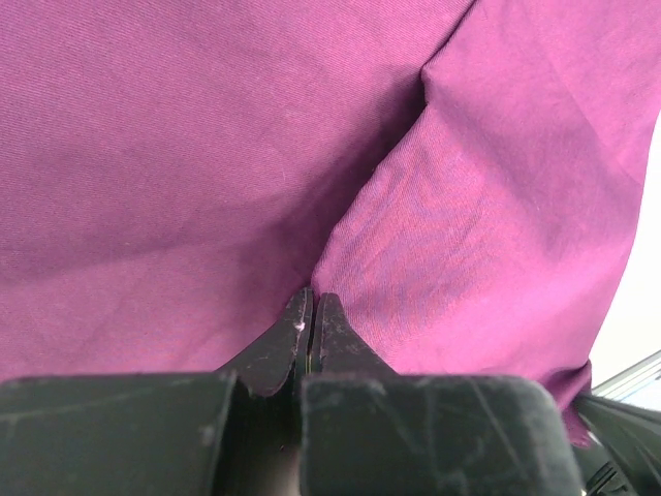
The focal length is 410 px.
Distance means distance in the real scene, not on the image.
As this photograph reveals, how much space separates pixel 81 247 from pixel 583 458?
23.19 inches

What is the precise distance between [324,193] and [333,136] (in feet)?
0.08

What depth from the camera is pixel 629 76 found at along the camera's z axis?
226mm

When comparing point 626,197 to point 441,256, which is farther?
point 626,197

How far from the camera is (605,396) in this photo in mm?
627

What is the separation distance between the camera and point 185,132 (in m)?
0.14

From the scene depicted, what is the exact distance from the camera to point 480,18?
0.17 meters

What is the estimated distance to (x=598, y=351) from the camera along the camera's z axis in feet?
1.61

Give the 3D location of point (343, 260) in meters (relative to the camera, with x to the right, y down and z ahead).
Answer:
(0.004, 0.003, 0.159)

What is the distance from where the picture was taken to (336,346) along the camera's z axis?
0.09m

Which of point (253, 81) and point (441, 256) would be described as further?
point (441, 256)

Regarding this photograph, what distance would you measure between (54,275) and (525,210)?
0.20m

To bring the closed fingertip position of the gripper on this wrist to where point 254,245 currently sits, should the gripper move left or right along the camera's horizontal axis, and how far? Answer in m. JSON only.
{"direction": "left", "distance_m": 0.028}

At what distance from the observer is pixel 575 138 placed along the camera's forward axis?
0.736 feet

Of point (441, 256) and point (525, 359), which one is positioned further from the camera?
point (525, 359)

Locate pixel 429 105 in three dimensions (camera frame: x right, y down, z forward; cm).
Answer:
(3.8, -5.9, 16.0)

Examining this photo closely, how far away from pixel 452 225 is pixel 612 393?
65.6 cm

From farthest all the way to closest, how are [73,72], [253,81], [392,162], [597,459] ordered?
[597,459] → [392,162] → [253,81] → [73,72]

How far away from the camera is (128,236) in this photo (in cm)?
14.5

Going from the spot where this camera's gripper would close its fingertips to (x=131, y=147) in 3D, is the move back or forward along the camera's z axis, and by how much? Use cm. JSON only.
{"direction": "back", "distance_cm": 1.9}

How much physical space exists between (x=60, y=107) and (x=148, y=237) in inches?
1.96

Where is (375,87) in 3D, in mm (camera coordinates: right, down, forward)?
(17, -67, 163)

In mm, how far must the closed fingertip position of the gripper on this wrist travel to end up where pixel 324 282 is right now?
10

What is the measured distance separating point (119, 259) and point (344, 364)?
4.20 inches

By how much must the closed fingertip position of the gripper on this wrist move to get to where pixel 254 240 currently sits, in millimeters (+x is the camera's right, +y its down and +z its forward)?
(-28, -22, 22)

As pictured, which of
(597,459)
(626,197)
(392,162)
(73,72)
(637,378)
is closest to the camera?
(73,72)

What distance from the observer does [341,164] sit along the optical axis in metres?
0.17
